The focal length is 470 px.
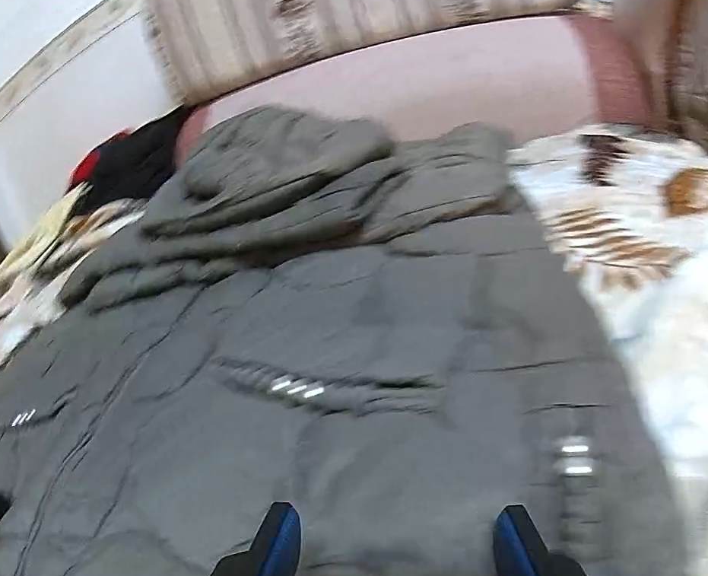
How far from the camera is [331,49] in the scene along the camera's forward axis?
28.72 inches

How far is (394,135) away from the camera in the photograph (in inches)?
27.41

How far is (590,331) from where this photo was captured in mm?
178

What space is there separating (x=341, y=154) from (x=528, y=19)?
0.524 meters

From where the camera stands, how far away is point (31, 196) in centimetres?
121.5

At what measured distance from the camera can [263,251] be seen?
0.369 meters

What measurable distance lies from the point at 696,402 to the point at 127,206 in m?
0.935

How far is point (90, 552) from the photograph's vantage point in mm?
149

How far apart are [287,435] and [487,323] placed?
0.101 m

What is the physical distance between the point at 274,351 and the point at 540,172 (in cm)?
37.2

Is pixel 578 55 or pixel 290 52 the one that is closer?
pixel 578 55

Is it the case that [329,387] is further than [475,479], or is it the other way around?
[329,387]

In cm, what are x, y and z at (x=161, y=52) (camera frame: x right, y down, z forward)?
(-36.3, -46.4, 75.4)

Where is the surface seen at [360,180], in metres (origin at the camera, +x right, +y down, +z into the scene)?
(0.004, -0.087, 0.370)

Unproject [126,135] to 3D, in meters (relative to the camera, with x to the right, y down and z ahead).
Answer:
(-0.557, -0.401, 1.020)

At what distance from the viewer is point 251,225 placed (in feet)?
1.232

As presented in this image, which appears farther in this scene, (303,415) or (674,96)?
(674,96)

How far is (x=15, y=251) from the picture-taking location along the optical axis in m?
0.953

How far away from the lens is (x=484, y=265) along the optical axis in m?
0.251

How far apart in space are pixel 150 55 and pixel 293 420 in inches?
44.04

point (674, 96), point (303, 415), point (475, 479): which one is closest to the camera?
point (475, 479)

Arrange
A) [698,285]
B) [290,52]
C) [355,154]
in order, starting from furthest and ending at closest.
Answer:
[290,52], [355,154], [698,285]

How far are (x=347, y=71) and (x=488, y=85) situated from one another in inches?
8.79
